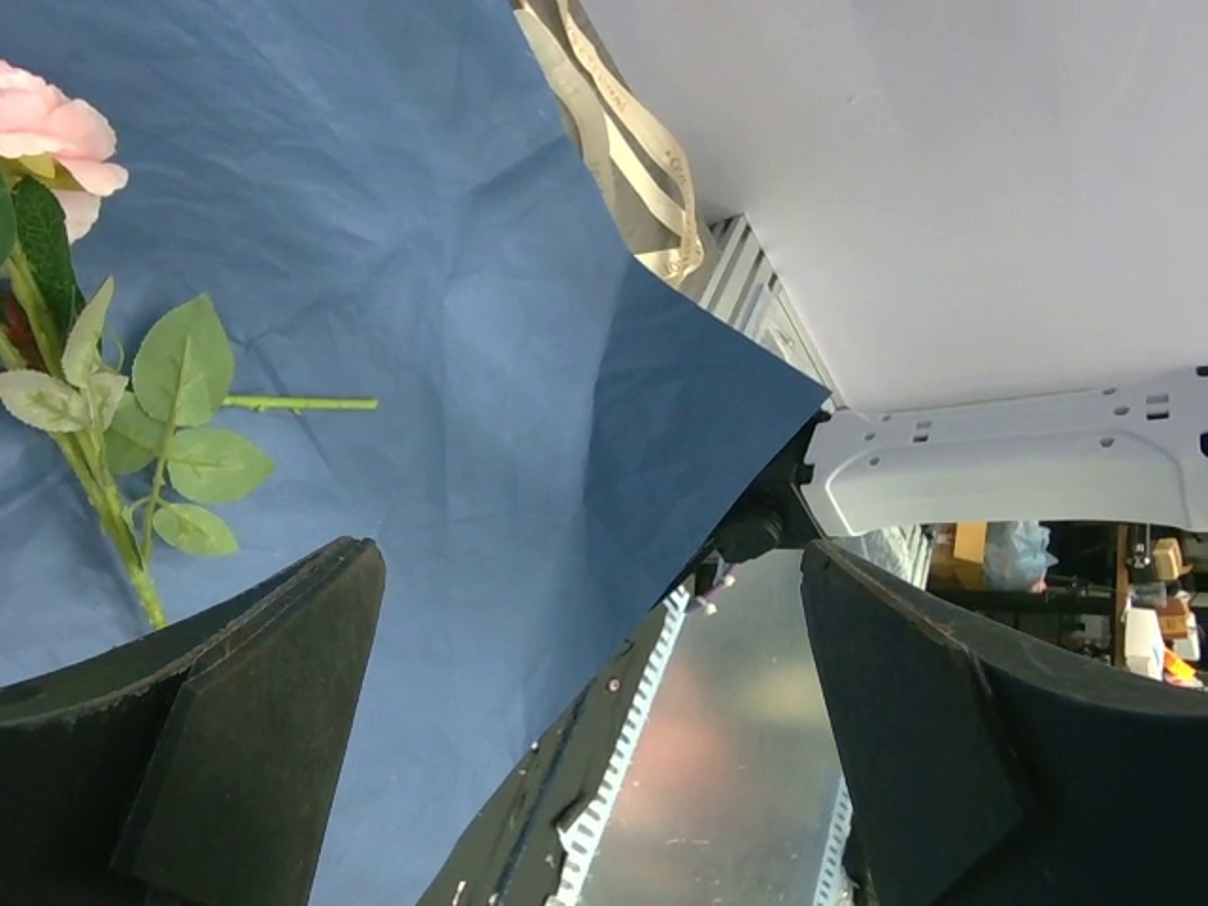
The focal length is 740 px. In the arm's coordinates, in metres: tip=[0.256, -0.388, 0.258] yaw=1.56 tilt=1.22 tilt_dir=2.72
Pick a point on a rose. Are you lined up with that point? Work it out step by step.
Rose: at (57, 136)
Going straight down, the gripper lands at: (166, 561)
Gap right in the picture: about -0.064 m
Gap up in the picture: about 0.139 m
Picture right, in the arm's axes = (cos(yaw), sin(yaw)) = (cos(1.56), sin(1.56)) = (0.011, 1.000)
Picture up, in the arm's axes = (-sin(yaw), cos(yaw)) = (-1.000, 0.011)
Move = gap right * picture right + gap up * picture up = -0.064 * (0.011, 1.000) + 0.139 * (-1.000, 0.011) = (-0.140, -0.062) m
Target = tip + move = (0.256, -0.388) + (-0.140, -0.062) = (0.116, -0.450) m
Distance to move = sqrt((-0.140)^2 + (-0.062)^2) = 0.153 m
Lined up (within 0.02 m)? 0.153 >= 0.02, so no
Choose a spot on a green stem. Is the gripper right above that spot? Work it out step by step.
Green stem: at (257, 404)
Going straight down, the gripper lands at: (166, 561)
Gap right in the picture: about 0.030 m
Gap up in the picture: about 0.071 m
Picture right, in the arm's axes = (cos(yaw), sin(yaw)) = (cos(1.56), sin(1.56)) = (0.011, 1.000)
Picture up, in the arm's axes = (-sin(yaw), cos(yaw)) = (-1.000, 0.011)
Move = gap right * picture right + gap up * picture up = 0.030 * (0.011, 1.000) + 0.071 * (-1.000, 0.011) = (-0.071, 0.031) m
Target = tip + move = (0.256, -0.388) + (-0.071, 0.031) = (0.185, -0.357) m
Distance to move = sqrt((-0.071)^2 + 0.031^2) = 0.077 m
Lined up (within 0.02 m)? 0.077 >= 0.02, so no
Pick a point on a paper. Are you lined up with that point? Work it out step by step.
Paper: at (359, 170)
Going straight down, the gripper lands at: (166, 561)
Gap right in the picture: about 0.073 m
Gap up in the picture: about 0.204 m
Picture right, in the arm's axes = (cos(yaw), sin(yaw)) = (cos(1.56), sin(1.56)) = (0.011, 1.000)
Picture up, in the arm's axes = (-sin(yaw), cos(yaw)) = (-1.000, 0.011)
Move = gap right * picture right + gap up * picture up = 0.073 * (0.011, 1.000) + 0.204 * (-1.000, 0.011) = (-0.203, 0.075) m
Target = tip + move = (0.256, -0.388) + (-0.203, 0.075) = (0.053, -0.313) m
Distance to move = sqrt((-0.203)^2 + 0.075^2) = 0.216 m
Lined up (within 0.02 m)? 0.216 >= 0.02, so no
